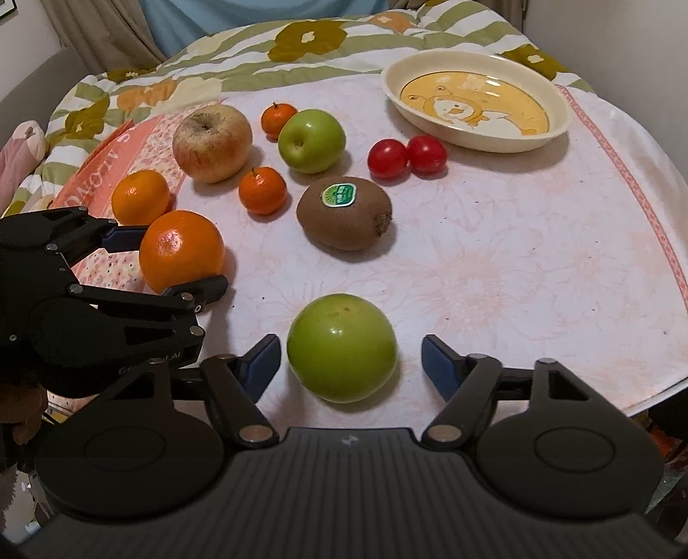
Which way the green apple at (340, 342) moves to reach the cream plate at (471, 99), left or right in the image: right.
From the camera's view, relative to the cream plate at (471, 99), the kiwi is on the left.
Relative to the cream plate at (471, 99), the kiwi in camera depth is closer.
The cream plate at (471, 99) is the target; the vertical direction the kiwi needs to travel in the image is up.
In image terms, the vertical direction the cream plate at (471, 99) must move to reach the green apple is down.
